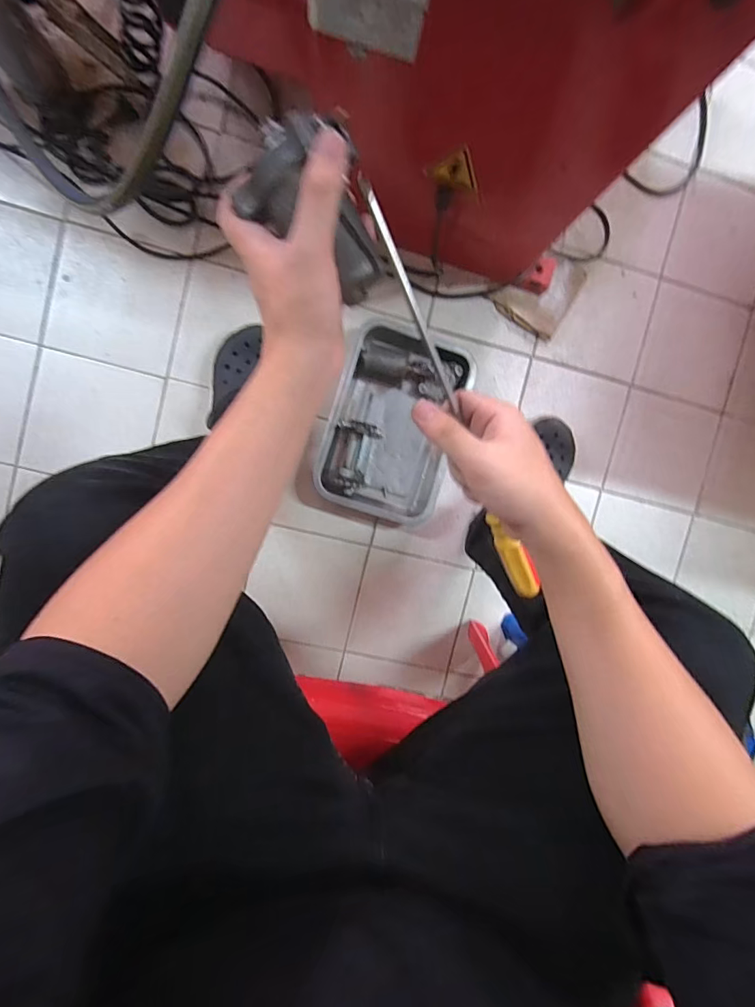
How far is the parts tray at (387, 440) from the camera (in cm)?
78.5
